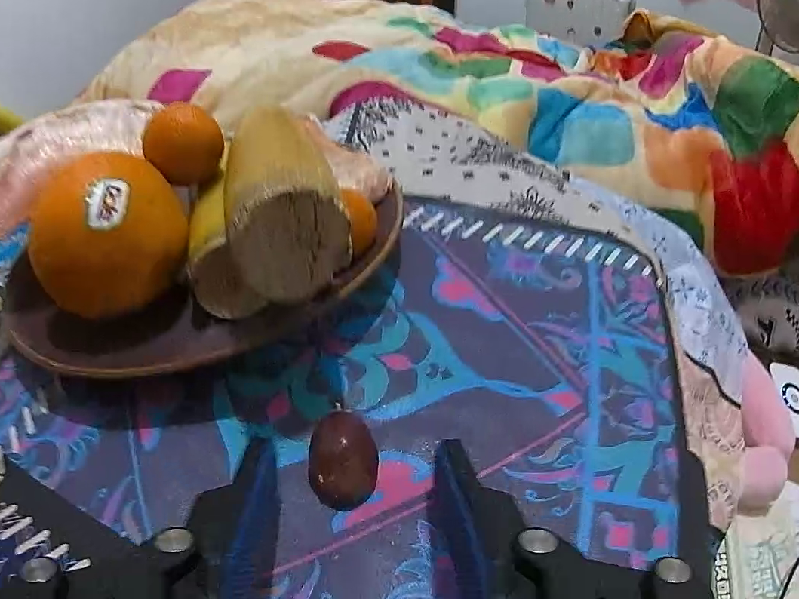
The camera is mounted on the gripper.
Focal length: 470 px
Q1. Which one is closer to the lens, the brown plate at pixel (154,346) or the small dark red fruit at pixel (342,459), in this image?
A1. The small dark red fruit

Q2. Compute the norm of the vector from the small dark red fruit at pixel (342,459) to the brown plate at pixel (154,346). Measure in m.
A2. 0.082m

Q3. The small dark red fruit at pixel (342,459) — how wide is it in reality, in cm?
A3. 2.0cm

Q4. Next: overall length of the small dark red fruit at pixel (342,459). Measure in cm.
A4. 3.0cm

